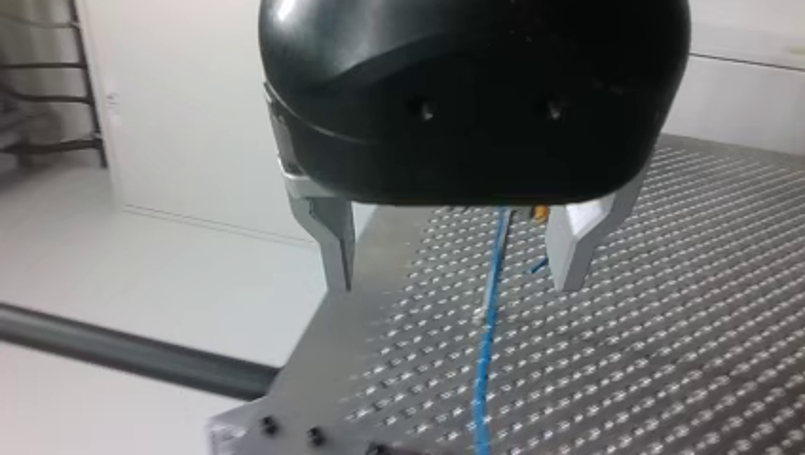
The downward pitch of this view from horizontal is 31 deg.
